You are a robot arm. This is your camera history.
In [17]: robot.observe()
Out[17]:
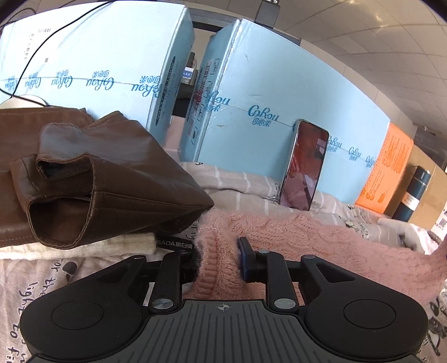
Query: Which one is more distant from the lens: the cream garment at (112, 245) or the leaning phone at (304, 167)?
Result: the leaning phone
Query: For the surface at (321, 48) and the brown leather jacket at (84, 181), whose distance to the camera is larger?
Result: the surface at (321, 48)
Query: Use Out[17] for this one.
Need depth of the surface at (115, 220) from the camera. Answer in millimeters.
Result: about 101 mm
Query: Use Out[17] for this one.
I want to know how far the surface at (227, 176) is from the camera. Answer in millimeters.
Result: about 309 mm
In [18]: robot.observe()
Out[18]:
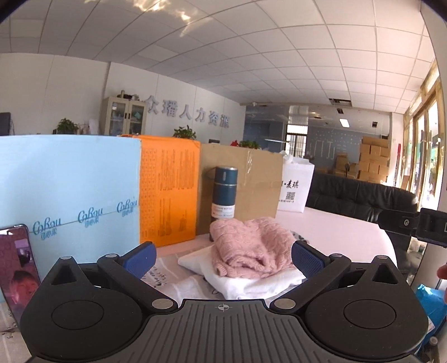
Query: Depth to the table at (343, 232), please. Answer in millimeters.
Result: about 748 mm
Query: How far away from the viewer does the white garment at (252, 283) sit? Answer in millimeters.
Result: about 361 mm
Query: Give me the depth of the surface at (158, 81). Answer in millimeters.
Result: about 3955 mm
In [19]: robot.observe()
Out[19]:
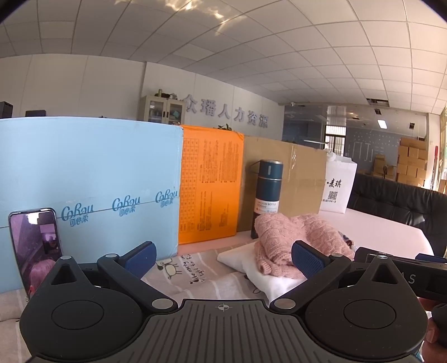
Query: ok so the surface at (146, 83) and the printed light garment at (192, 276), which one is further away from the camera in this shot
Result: the surface at (146, 83)
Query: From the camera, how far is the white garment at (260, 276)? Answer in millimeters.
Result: about 309 mm
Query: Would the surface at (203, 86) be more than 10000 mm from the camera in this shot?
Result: no
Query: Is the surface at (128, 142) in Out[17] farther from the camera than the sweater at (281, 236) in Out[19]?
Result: no
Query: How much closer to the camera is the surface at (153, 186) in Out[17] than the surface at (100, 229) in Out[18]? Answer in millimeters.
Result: 197 mm
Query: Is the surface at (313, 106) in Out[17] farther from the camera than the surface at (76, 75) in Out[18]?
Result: no
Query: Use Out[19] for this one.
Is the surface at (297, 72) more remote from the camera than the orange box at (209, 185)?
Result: yes
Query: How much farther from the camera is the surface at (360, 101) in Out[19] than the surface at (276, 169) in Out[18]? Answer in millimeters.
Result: 3203 mm
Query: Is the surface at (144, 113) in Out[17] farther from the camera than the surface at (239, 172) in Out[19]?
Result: no
